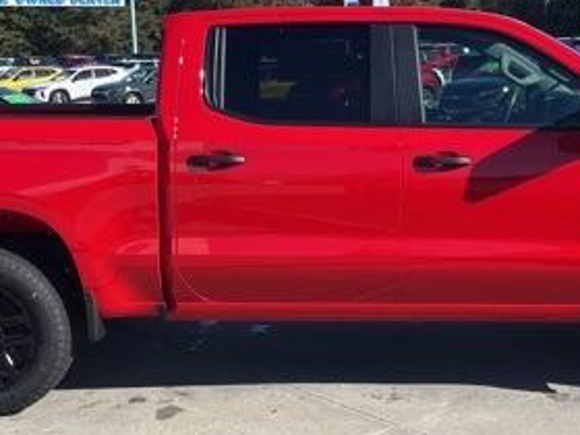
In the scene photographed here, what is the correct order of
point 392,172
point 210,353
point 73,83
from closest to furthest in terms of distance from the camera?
point 392,172 < point 210,353 < point 73,83

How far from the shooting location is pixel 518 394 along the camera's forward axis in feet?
16.9

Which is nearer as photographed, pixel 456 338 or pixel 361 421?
pixel 361 421

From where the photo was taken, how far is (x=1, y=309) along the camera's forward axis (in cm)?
508

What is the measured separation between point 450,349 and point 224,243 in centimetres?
175

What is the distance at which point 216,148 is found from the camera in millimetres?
4735

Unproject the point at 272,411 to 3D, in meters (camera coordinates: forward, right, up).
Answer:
(5.05, -0.08, -0.92)

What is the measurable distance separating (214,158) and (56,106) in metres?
1.31

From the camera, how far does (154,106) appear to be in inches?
195

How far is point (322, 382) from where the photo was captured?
17.9ft

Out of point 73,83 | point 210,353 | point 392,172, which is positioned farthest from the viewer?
point 73,83

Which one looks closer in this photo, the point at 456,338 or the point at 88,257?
the point at 88,257

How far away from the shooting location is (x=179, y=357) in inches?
236

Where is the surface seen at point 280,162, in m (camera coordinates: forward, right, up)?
(4.69, -0.04, 0.25)

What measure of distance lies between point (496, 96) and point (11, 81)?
3701 centimetres

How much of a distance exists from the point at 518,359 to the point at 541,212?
1.30 metres

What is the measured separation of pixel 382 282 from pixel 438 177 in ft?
1.83

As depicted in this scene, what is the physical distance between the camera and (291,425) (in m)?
4.84

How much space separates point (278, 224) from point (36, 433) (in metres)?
1.47

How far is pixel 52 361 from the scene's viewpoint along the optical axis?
5.00m

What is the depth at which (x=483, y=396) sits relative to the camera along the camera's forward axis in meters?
5.13

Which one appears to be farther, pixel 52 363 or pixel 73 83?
pixel 73 83

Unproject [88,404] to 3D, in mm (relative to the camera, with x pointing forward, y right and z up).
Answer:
(5266, -995, -925)
